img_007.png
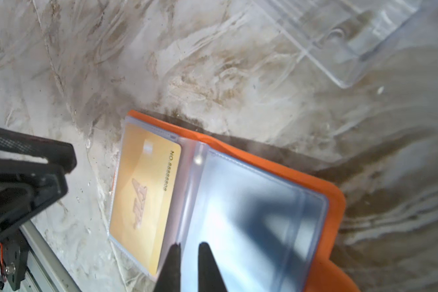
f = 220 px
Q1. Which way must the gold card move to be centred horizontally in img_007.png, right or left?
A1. right

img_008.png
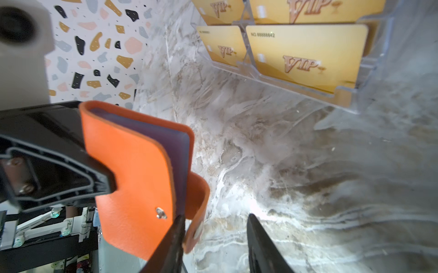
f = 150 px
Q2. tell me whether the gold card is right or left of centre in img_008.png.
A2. right

